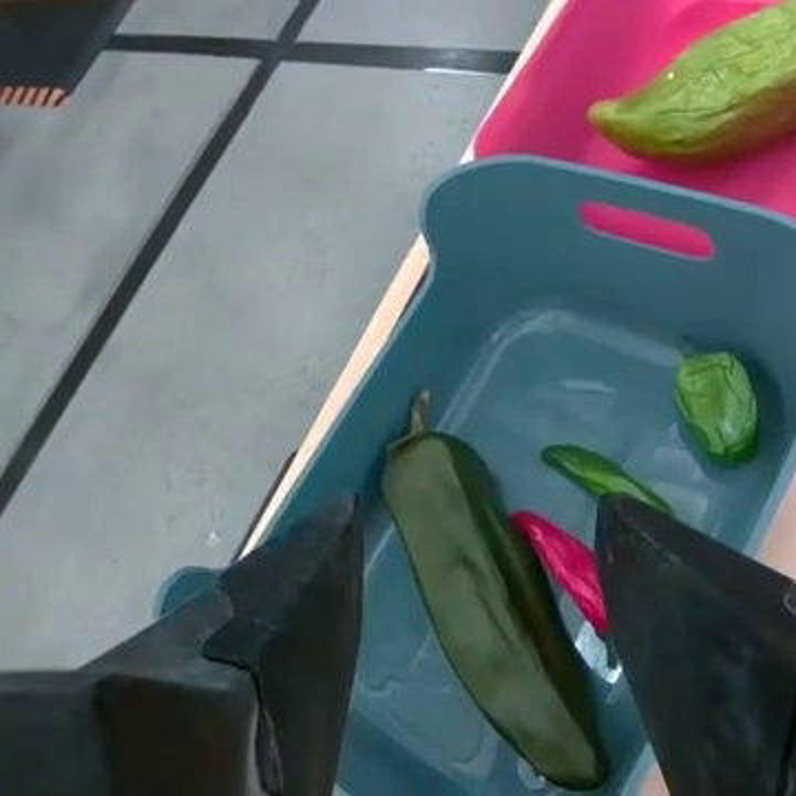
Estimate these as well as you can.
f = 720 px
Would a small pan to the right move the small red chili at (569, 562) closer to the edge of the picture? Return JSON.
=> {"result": "no"}
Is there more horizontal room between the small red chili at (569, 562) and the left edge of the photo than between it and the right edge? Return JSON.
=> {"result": "yes"}
